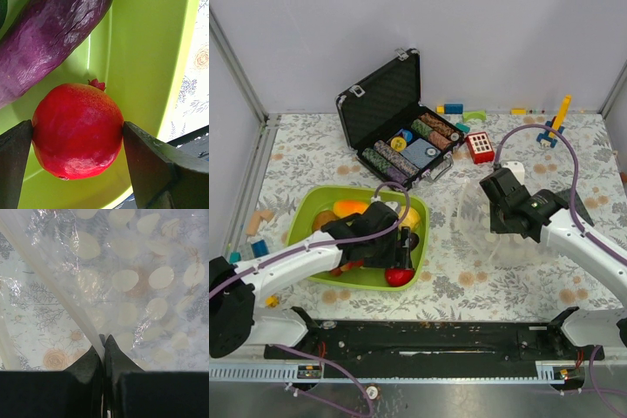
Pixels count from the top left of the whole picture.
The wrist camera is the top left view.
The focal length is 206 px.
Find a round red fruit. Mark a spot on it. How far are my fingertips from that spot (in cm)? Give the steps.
Where the fingertips would meet: at (76, 124), depth: about 14.9 cm
Round red fruit: at (74, 139), depth: about 12.9 cm
Ahead = object depth - fingertip depth = 12.9 - 14.9 = -2.0 cm
Right of the fingertips: about -0.1 cm
Down from the fingertips: about 0.7 cm
Distance = sqrt(ahead^2 + right^2 + down^2) = sqrt((-2.0)^2 + (-0.1)^2 + 0.7^2) = 2.1 cm
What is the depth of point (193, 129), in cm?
28.7
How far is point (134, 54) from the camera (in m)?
0.149
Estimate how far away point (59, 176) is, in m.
0.141
